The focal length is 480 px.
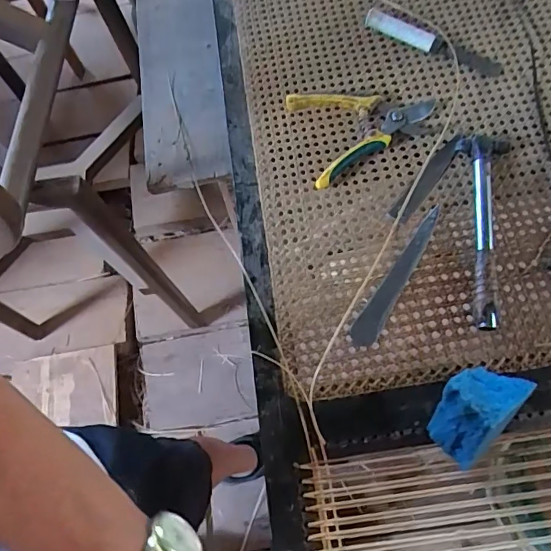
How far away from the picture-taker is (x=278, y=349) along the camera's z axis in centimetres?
51.8

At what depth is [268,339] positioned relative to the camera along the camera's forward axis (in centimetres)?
52.8

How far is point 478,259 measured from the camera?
0.524m

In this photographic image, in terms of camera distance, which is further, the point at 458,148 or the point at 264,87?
the point at 264,87

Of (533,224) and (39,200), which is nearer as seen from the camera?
(533,224)

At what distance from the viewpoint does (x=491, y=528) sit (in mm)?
423

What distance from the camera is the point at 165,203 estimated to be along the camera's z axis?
5.011 ft

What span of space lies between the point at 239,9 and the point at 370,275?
0.464 meters

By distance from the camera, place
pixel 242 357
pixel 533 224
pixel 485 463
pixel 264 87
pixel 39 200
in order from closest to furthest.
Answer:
1. pixel 485 463
2. pixel 533 224
3. pixel 264 87
4. pixel 39 200
5. pixel 242 357

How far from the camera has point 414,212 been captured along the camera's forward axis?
22.13 inches

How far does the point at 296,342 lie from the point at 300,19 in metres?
0.482

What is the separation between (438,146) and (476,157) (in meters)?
0.047

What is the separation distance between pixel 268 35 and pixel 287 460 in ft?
1.883

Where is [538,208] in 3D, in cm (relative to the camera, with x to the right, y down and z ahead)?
(30.2, -7.6, 55.4)

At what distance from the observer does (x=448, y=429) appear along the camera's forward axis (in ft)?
1.471

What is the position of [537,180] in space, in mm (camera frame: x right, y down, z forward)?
(308, -111, 567)

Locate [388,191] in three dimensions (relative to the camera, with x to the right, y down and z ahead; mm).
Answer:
(136, -101, 578)

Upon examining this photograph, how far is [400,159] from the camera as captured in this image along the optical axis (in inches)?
23.27

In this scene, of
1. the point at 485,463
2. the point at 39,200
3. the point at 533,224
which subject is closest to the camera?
the point at 485,463

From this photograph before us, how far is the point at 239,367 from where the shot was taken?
4.231ft

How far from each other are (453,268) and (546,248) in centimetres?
10.5

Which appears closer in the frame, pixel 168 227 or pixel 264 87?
pixel 264 87

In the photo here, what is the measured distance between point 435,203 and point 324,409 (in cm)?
27.0
